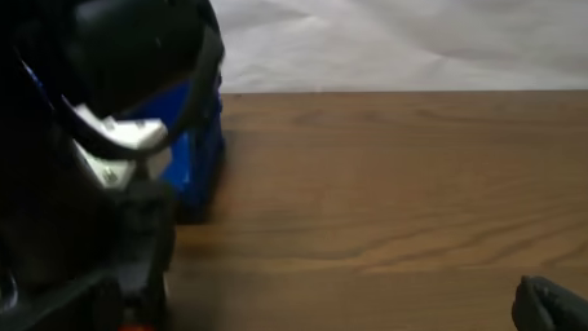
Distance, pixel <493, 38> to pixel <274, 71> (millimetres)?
301 millimetres
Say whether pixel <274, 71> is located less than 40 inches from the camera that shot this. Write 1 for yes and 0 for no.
1
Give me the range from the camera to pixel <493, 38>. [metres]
0.547 metres
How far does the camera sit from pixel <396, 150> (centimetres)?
46.6 centimetres
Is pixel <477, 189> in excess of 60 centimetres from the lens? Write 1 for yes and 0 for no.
0
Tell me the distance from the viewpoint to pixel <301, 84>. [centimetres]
59.6 centimetres
